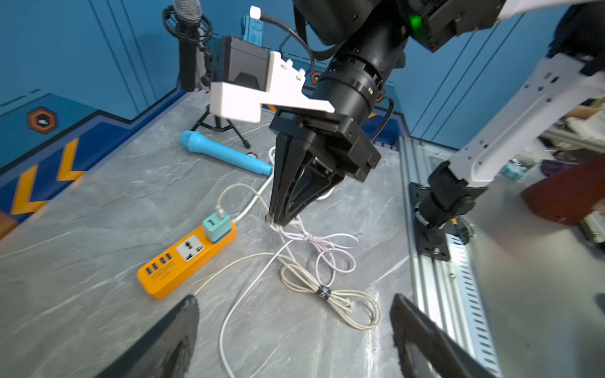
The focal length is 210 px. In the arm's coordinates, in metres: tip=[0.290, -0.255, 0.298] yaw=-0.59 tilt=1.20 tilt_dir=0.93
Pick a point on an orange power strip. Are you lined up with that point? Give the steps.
Orange power strip: pixel (179, 261)
Where the gripper would land if it went straight down: (271, 362)
Error right in the image ≈ -0.159 m
Error up in the image ≈ 0.117 m
Image right, in the arm's axes = (cos(yaw), sin(yaw)) = (cos(-0.59), sin(-0.59)) = (0.831, -0.556)
Image up, in the arm's axes = (-sin(yaw), cos(yaw)) = (0.556, 0.831)
Move = error right * image right + error up * image up = -0.159 * (0.831, -0.556) + 0.117 * (0.556, 0.831) = (-0.067, 0.186) m
New position = tip + move = (0.290, -0.255) + (-0.067, 0.186) = (0.223, -0.069) m
Distance to move = sqrt((-0.067)^2 + 0.186^2) = 0.198 m
Lined up (within 0.02 m)? 0.198 >= 0.02, so no
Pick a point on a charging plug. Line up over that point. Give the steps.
Charging plug: pixel (217, 226)
Where the gripper would land if it went straight down: (271, 362)
Error right in the image ≈ -0.103 m
Error up in the image ≈ 0.157 m
Image right, in the arm's axes = (cos(yaw), sin(yaw)) = (cos(-0.59), sin(-0.59)) = (0.831, -0.556)
Image up, in the arm's axes = (-sin(yaw), cos(yaw)) = (0.556, 0.831)
Move = error right * image right + error up * image up = -0.103 * (0.831, -0.556) + 0.157 * (0.556, 0.831) = (0.002, 0.188) m
New position = tip + move = (0.290, -0.255) + (0.002, 0.188) = (0.292, -0.067) m
Distance to move = sqrt(0.002^2 + 0.188^2) = 0.188 m
Lined up already (within 0.02 m)? 0.188 >= 0.02, so no
